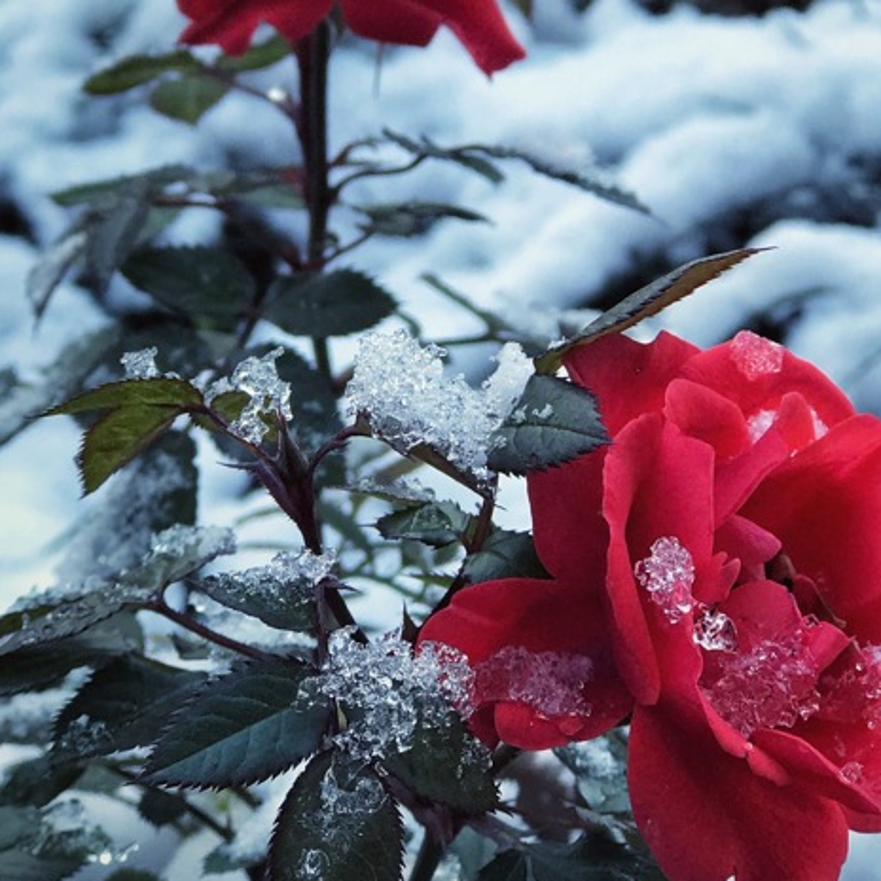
Query: Could you tell me the width of the rose stem at (x=315, y=154)? I need it in cm.
Result: 0.3
Query: Depth estimate for the rose stem at (x=315, y=154), please. I need it in cm.
Result: 30.7
